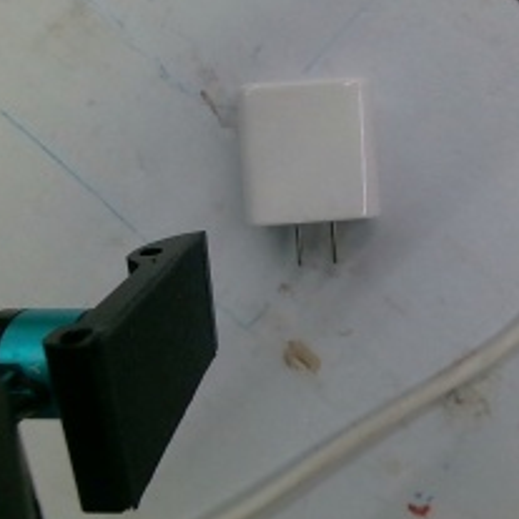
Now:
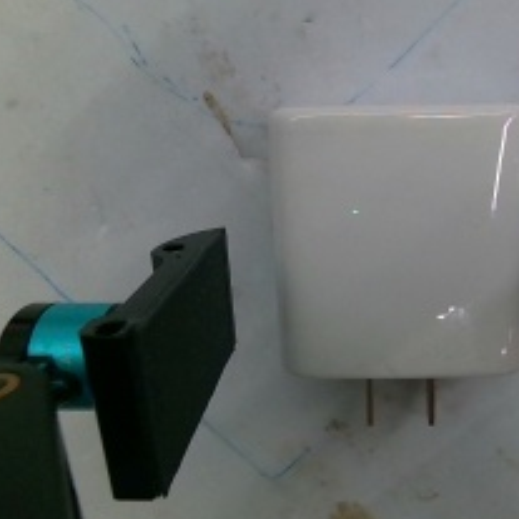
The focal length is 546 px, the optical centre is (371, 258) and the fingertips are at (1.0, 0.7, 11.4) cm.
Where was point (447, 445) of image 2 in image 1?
[353, 295]
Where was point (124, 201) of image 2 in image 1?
[154, 155]
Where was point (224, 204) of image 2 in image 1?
[213, 153]
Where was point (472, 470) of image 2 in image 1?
[371, 312]
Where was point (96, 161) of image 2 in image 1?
[138, 133]
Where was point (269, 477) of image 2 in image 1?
[244, 326]
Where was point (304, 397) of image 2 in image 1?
[263, 268]
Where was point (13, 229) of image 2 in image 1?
[89, 175]
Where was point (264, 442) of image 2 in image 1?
[239, 301]
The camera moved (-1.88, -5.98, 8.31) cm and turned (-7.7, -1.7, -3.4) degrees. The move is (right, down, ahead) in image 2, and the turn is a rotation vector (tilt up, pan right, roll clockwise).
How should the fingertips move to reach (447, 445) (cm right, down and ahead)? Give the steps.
In image 1: (353, 295)
Lens distortion: small
Corrected for the turn = (353, 295) rotated by (7.7, 1.7, 3.4) degrees = (369, 221)
Shift in y = 221 - 445 = -224 px
Pixels from centre = 221 - 258 = -37 px
Depth = (focal length * move down - pixels from centre * move ahead) / shift = (546 * (-5.98) - (-37) * 8.31) / (-224) = (-3265.08 - (-307.47)) / (-224) = -2957.61 / (-224) = 13.2 cm
Right of the camera = (x - centre x) * depth / focal length = (447 - 371) * 13.2 / 546 = 1.8 cm
Down from the camera = (y - centre y) * depth / focal length = (445 - 258) * 13.2 / 546 = 4.5 cm
Offset = (right, down, depth) - fingertips = (1.8, 4.5, 13.2) - (1.0, 0.7, 11.4) = (0.8, 3.8, 1.8) cm
Between the fingers? no
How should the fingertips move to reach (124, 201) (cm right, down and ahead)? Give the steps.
In image 1: (154, 155)
Lens distortion: small
Corrected for the turn = (154, 155) rotated by (7.7, 1.7, 3.4) degrees = (174, 65)
Shift in y = 65 - 201 = -136 px
Pixels from centre = 65 - 258 = -193 px
Depth = (focal length * move down - pixels from centre * move ahead) / shift = (546 * (-5.98) - (-193) * 8.31) / (-136) = (-3265.08 - (-1603.83)) / (-136) = -1661.25 / (-136) = 12.2 cm
Right of the camera = (x - centre x) * depth / focal length = (124 - 371) * 12.2 / 546 = -5.5 cm
Down from the camera = (y - centre y) * depth / focal length = (201 - 258) * 12.2 / 546 = -1.3 cm
Offset = (right, down, depth) - fingertips = (-5.5, -1.3, 12.2) - (1.0, 0.7, 11.4) = (-6.5, -2.0, 0.8) cm
Between the fingers? no
